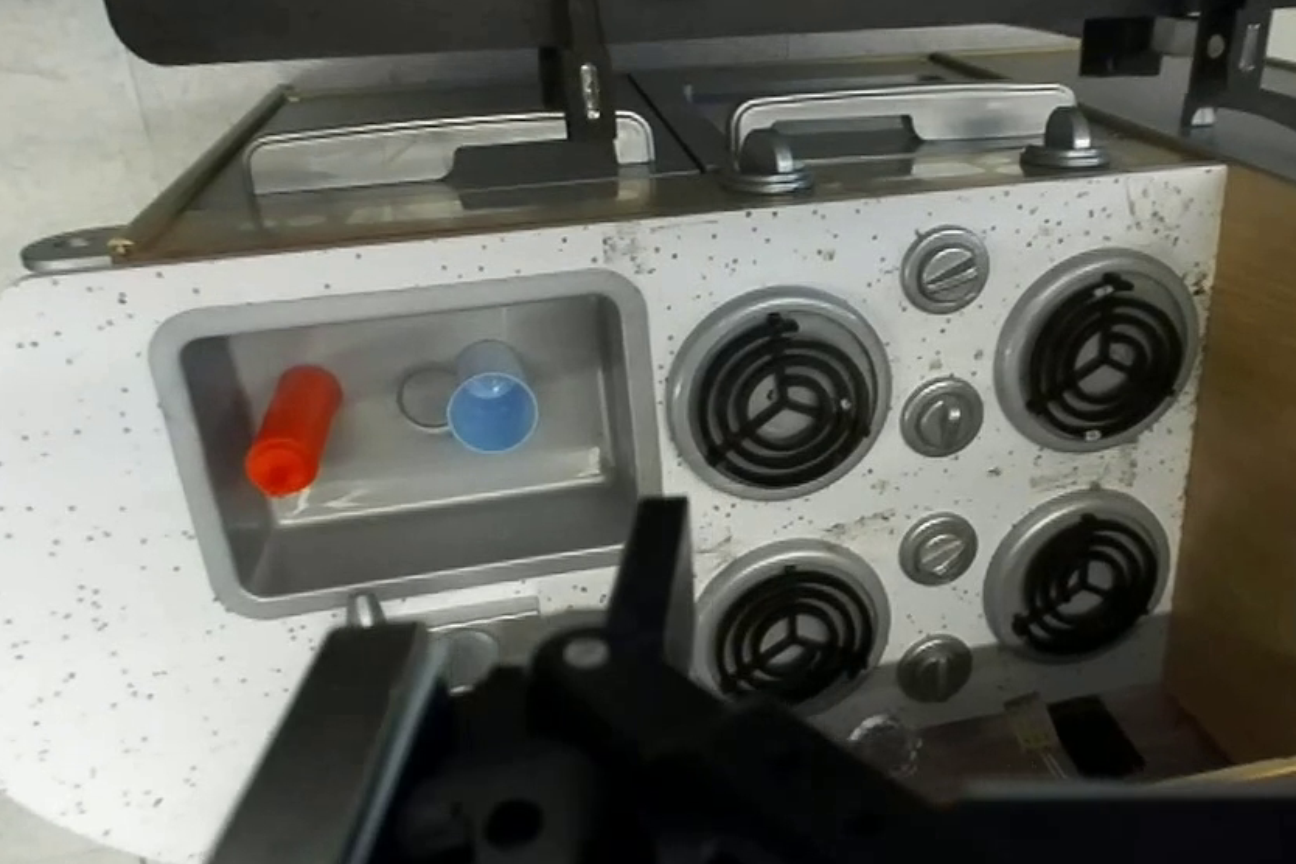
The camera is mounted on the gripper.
Can you estimate how wide the blue cup actually is, in cm?

4.4 cm

In this picture, how far from the camera is the blue cup, in cm?

61.6 cm

